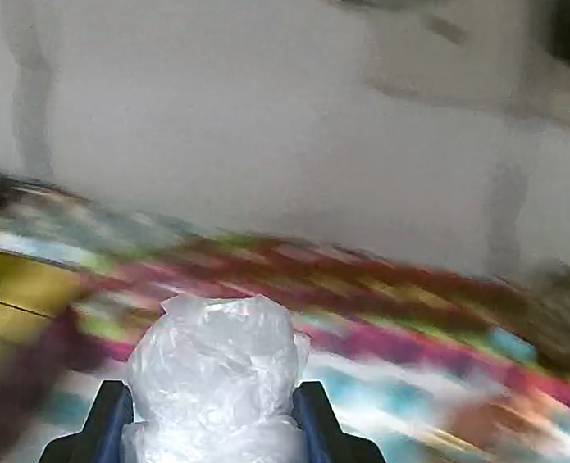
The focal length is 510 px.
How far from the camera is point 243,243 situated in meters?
0.368

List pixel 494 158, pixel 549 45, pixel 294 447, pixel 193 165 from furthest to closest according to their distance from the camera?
pixel 193 165, pixel 494 158, pixel 549 45, pixel 294 447

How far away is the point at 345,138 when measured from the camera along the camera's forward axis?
0.322 metres

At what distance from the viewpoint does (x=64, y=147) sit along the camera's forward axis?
414 millimetres

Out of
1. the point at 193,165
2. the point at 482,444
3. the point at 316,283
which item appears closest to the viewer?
the point at 482,444

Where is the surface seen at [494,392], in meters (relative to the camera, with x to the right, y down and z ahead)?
(0.115, 0.083, 0.245)

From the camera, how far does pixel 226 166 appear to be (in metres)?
0.364

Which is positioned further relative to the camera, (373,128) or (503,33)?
(373,128)

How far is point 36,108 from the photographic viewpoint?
1.321 ft

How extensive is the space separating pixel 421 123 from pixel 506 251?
10.4 centimetres

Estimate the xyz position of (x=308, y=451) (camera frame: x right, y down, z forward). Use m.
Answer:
(0.006, 0.044, 0.096)

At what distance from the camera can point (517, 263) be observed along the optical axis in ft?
1.047

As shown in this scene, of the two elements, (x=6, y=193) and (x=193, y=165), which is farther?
(x=6, y=193)

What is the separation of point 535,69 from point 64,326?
295 millimetres

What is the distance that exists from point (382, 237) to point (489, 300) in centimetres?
8.6

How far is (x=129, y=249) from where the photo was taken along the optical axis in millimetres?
366

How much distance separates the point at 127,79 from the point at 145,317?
0.592ft

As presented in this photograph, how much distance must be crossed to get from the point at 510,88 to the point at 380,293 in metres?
0.150

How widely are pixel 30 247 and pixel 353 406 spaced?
0.283 metres

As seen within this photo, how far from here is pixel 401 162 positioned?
31.7cm

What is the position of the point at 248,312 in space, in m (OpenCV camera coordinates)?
(-0.008, 0.019, 0.117)

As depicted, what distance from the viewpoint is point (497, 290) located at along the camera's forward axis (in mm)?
316

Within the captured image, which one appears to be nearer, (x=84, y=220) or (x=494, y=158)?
(x=494, y=158)
